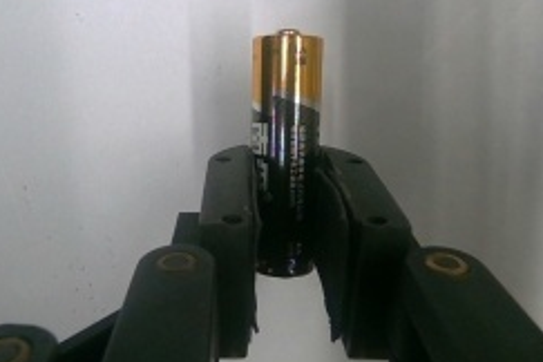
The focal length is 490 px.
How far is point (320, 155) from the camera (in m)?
0.099
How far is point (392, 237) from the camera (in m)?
0.074
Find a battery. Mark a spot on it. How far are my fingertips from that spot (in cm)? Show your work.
Where the fingertips would meet: pixel (283, 204), depth ≈ 11.2 cm
Battery: pixel (287, 52), depth ≈ 8.0 cm
Ahead = object depth − fingertip depth = 8.0 − 11.2 = -3.2 cm
Right of the fingertips ≈ -0.2 cm
Down from the fingertips ≈ -2.7 cm
Distance = √(ahead² + right² + down²) = √((-3.2)² + (-0.2)² + (-2.7)²) = 4.2 cm
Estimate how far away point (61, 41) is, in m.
0.119
